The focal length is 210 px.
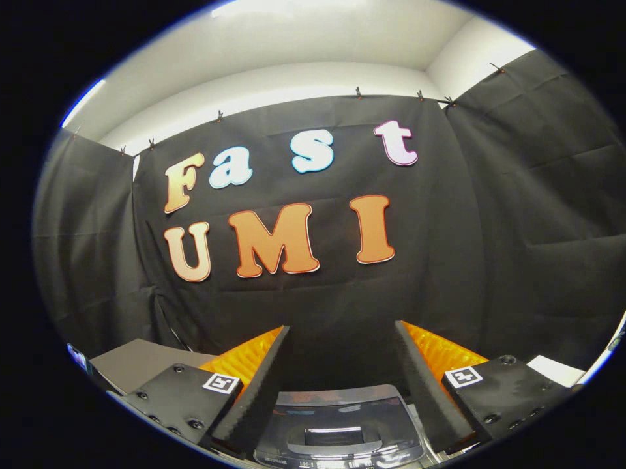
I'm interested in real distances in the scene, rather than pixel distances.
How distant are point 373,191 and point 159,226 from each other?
1.21 meters

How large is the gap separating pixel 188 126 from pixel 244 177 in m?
0.79

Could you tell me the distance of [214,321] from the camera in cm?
99.5

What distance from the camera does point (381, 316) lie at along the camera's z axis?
86.3cm

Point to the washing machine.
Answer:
(340, 423)

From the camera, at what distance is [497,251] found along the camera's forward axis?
0.70 metres

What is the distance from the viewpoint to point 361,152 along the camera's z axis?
917 millimetres

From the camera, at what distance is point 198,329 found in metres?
1.06

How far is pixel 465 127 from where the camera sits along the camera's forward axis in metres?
0.79

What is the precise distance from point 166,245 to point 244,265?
55.9 centimetres

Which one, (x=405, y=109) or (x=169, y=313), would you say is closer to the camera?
(x=405, y=109)

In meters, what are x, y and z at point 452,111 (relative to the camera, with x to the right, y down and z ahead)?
(0.783, -0.864, 0.859)

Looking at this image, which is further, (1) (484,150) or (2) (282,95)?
(2) (282,95)

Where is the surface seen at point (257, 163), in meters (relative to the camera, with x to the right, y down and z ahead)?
(-0.284, -0.404, 0.985)

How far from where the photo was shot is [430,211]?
2.827 ft

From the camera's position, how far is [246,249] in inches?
37.21

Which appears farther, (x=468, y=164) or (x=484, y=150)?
(x=468, y=164)

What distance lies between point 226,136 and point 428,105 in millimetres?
1189
